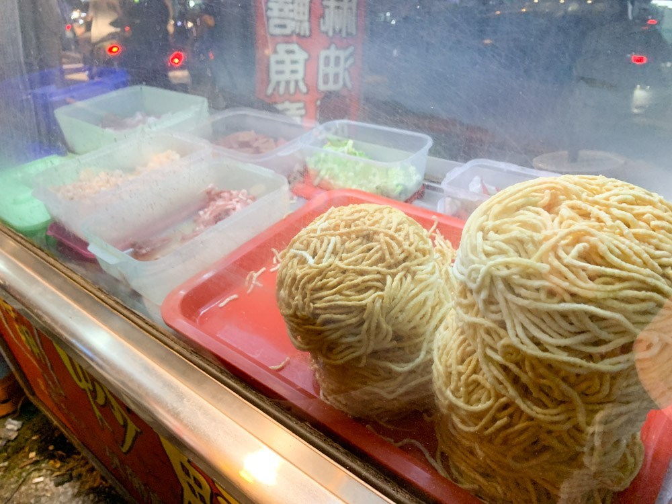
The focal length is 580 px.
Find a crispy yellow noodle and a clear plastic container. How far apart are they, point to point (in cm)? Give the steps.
Crispy yellow noodle: pixel (365, 307), depth ≈ 52.9 cm
Clear plastic container: pixel (179, 224), depth ≈ 91.2 cm
Offset across the image ≈ 28.8 cm
Depth offset = 91.2 - 52.9 = 38.3 cm
Straight-line distance = sqrt(offset across the image^2 + depth offset^2) = sqrt(28.8^2 + 38.3^2) = 47.9 cm
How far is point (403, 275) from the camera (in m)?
0.550
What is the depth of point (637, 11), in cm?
58.8
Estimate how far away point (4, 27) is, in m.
0.894
